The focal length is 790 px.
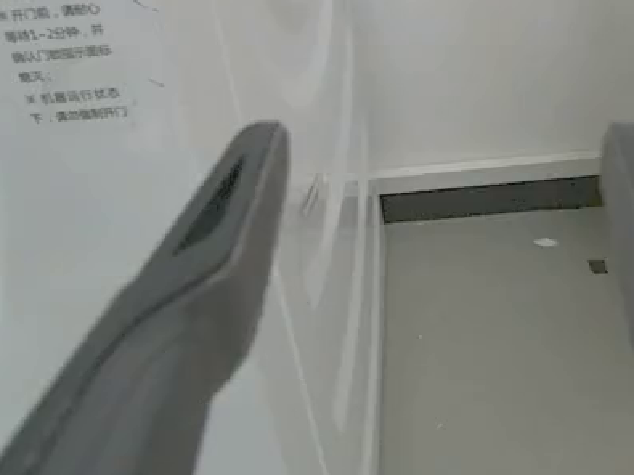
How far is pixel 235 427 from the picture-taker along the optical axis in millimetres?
334

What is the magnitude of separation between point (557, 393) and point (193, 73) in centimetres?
53.8

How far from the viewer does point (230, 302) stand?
0.296 ft

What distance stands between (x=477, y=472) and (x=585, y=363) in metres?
0.146

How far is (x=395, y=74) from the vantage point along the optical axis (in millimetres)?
804

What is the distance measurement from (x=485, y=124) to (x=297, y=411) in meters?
0.518

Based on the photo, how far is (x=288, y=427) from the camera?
364 millimetres

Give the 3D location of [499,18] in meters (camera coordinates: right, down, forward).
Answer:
(0.180, -0.216, 0.749)

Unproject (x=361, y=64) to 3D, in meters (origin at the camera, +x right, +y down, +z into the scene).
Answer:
(0.045, -0.176, 0.795)

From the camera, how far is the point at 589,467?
637mm

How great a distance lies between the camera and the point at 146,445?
0.075 metres

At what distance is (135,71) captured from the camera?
239 mm

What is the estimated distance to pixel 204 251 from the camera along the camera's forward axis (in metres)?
0.091

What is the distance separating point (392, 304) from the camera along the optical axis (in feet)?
2.695

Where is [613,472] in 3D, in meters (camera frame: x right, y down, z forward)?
(0.232, 0.183, 0.628)
